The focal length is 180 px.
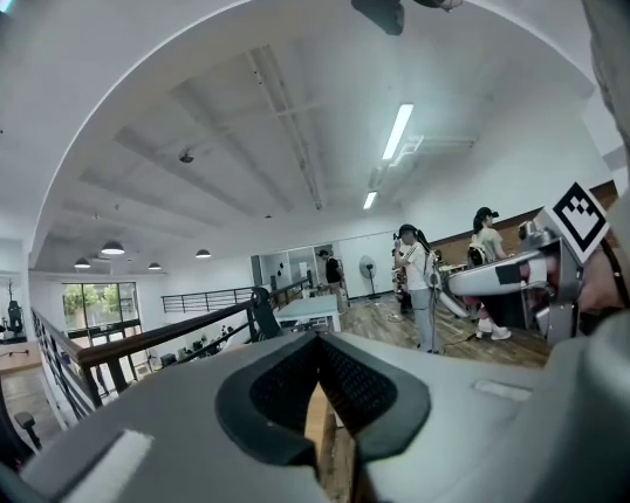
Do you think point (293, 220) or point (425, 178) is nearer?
point (425, 178)

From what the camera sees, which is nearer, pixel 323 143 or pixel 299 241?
pixel 323 143

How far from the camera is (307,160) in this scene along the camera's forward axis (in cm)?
338.3

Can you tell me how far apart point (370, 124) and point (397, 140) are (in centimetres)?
68.2

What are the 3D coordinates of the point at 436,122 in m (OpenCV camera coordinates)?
(2.120, -2.297, 2.317)

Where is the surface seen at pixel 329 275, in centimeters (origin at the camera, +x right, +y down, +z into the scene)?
(38.7, 64.2, 466.6)

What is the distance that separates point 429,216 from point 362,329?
3.65 m

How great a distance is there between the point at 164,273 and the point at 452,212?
10120mm

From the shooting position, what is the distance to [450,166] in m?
3.10

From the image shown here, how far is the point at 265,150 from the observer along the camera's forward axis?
126.64 inches

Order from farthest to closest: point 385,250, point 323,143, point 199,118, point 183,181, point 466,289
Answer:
point 385,250 > point 183,181 > point 323,143 > point 199,118 > point 466,289

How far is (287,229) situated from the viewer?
244.53 inches

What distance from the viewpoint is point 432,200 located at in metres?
4.12

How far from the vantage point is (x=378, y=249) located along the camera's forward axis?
586.2 cm

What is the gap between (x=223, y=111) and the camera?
209.6 cm

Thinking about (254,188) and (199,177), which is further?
(254,188)

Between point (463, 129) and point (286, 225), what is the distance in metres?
5.64

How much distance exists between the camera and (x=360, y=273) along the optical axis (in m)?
5.82

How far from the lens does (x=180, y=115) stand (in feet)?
6.26

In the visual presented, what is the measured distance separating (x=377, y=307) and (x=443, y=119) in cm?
447.0

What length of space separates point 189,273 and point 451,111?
356.58 inches

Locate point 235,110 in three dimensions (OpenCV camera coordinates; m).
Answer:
(-1.208, -2.123, 2.131)

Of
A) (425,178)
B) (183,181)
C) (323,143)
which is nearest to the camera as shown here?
(323,143)
